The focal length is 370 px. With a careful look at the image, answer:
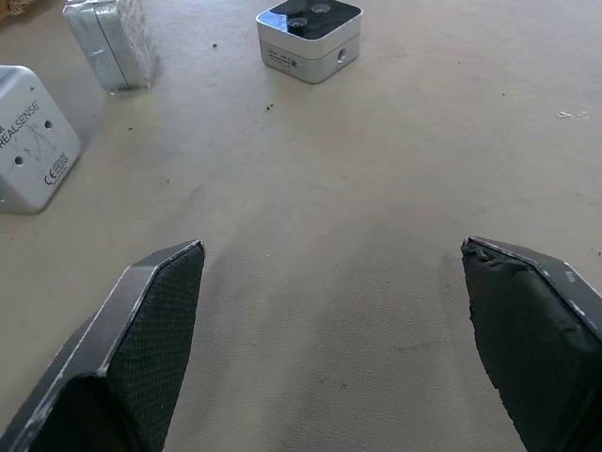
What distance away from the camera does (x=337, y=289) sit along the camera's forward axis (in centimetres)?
11.4

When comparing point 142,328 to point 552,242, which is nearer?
point 142,328

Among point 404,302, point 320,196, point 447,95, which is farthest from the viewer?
point 447,95

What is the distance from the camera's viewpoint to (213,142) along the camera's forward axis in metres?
0.164

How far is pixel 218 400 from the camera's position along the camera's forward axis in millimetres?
96

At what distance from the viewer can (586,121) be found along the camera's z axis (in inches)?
6.28

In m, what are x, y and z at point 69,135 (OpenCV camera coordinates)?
(-0.097, -0.038, 0.157)

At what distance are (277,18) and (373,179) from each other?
0.105 meters

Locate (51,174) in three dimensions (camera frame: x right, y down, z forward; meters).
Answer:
(-0.098, -0.020, 0.147)

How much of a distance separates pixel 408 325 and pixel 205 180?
92mm

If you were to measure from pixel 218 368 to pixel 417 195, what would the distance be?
9.0 centimetres

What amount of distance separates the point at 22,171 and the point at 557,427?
0.169 m

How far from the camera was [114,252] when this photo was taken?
0.419 feet

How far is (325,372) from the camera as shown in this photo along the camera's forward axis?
9.9cm

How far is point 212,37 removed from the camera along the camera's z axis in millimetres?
229

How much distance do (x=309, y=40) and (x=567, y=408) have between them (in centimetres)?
16.6

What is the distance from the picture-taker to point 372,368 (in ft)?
0.324

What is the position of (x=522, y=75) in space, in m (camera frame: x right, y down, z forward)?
(0.113, -0.075, 0.184)

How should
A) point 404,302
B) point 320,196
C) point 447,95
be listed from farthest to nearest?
point 447,95 > point 320,196 > point 404,302

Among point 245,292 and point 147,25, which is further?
point 147,25

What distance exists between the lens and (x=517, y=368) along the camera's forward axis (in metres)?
0.073

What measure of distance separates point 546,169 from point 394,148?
58mm

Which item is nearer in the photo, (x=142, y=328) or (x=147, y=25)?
(x=142, y=328)
